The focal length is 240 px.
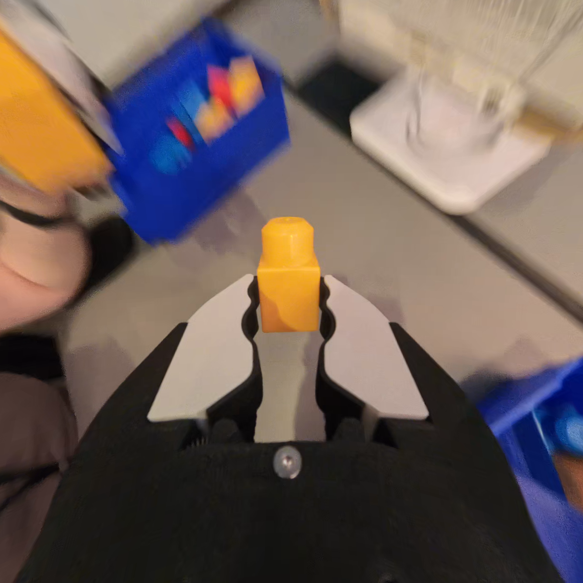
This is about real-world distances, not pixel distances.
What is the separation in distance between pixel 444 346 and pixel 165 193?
39.7 centimetres

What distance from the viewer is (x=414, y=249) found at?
310mm

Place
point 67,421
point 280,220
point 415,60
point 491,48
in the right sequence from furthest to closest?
point 67,421, point 415,60, point 491,48, point 280,220

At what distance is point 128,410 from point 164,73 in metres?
0.542

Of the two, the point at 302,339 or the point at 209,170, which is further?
the point at 209,170

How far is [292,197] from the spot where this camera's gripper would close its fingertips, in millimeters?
275

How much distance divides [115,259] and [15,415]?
0.239 m

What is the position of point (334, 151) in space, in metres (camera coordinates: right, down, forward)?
(0.067, -0.222, 0.387)

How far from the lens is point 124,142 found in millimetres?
430

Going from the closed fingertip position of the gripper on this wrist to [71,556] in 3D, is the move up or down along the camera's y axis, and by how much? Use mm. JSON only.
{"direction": "down", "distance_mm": 49}

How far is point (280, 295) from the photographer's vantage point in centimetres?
12.4

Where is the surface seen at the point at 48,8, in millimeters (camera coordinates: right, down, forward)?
(-1611, -1880, 1624)

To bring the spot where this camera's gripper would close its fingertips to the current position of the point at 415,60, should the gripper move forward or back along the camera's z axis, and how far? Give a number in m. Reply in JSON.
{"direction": "forward", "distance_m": 0.073}

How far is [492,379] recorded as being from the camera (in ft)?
0.820

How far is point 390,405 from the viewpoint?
6.5 centimetres

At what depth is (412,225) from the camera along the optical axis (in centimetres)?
32.0

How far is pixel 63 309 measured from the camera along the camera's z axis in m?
0.429

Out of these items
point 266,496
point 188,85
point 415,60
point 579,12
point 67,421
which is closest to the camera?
point 266,496

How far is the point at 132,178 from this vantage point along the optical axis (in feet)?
1.562

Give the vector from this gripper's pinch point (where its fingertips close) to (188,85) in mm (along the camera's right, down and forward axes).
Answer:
(-179, -355, 284)

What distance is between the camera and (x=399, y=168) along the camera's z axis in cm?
34.4

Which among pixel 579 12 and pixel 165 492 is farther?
pixel 579 12

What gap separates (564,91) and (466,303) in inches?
7.35

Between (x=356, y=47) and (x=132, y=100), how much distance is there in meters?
0.399

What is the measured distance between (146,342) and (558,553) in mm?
486

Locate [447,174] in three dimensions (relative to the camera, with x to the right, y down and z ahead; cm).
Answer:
(20.7, -15.5, 32.4)

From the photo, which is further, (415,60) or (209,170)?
(209,170)
